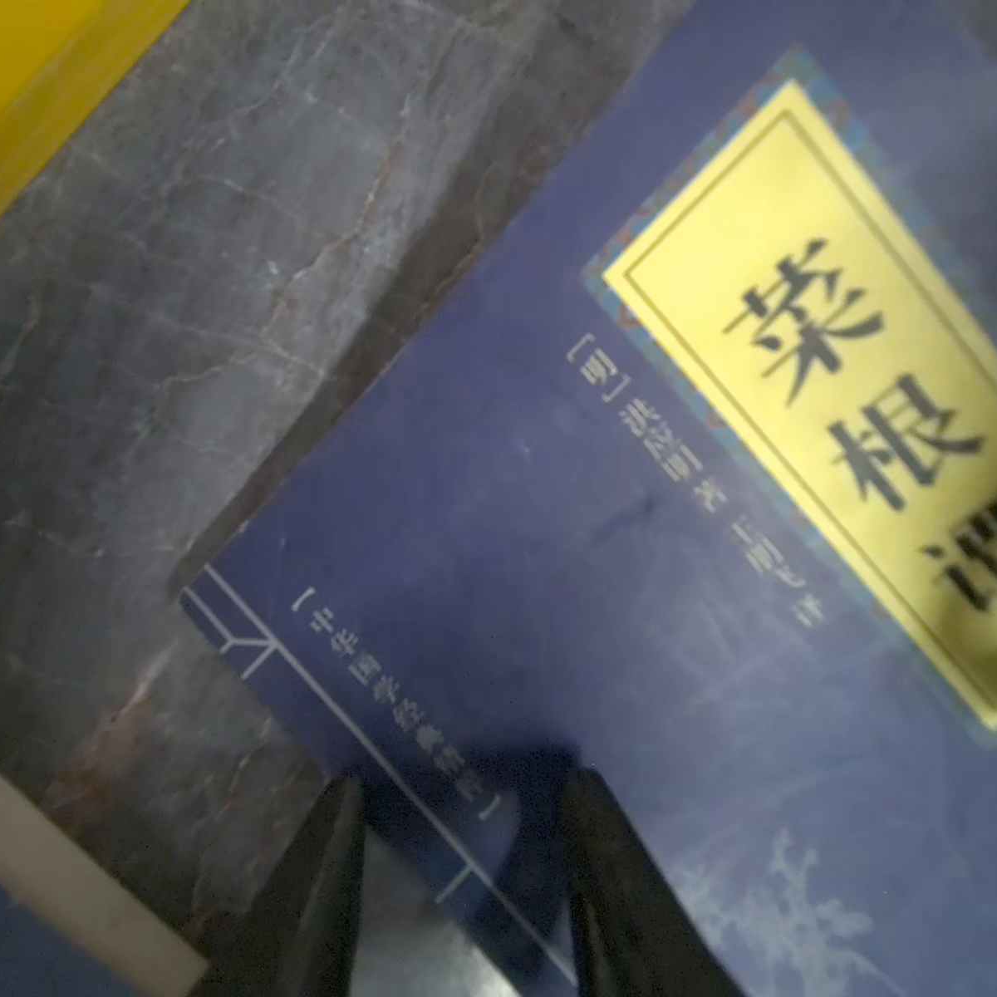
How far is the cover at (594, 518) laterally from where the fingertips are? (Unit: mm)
Right 23 mm
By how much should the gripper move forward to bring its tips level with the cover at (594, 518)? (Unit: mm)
~16 mm
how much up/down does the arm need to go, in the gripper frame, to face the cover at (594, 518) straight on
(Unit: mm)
Up 44 mm
